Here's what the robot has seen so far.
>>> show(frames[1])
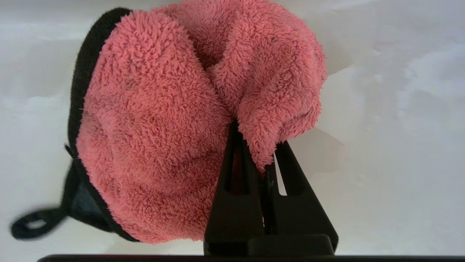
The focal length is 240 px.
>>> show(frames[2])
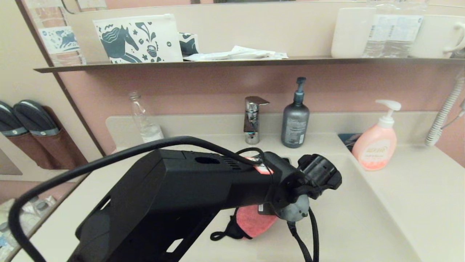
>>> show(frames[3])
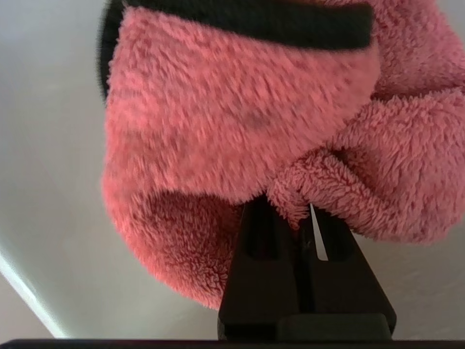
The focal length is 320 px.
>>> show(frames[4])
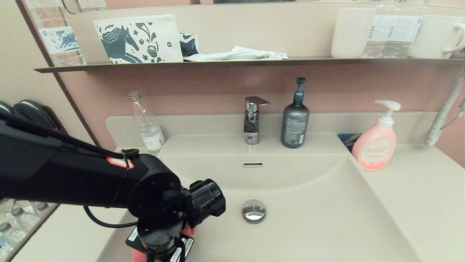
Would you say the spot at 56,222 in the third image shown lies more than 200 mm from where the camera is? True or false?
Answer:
False
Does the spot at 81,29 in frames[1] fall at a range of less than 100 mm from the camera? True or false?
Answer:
False
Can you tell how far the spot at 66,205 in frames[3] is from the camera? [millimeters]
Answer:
From the lens, the spot at 66,205 in frames[3] is about 132 mm away.
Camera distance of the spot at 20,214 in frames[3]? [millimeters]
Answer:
Judging by eye, the spot at 20,214 in frames[3] is 127 mm from the camera.
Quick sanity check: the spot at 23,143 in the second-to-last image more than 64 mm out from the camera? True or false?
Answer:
True
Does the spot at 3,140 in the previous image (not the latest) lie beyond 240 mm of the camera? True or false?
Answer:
False
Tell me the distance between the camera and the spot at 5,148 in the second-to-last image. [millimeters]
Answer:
The spot at 5,148 in the second-to-last image appears at a camera distance of 118 mm.
